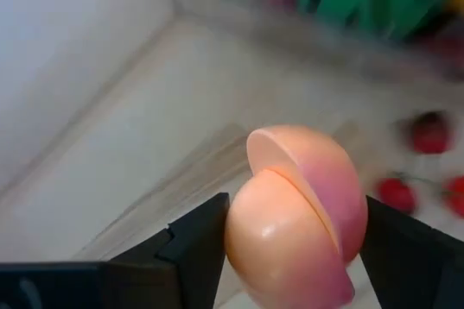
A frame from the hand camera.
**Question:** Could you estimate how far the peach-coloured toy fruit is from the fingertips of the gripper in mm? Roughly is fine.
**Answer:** 28 mm.

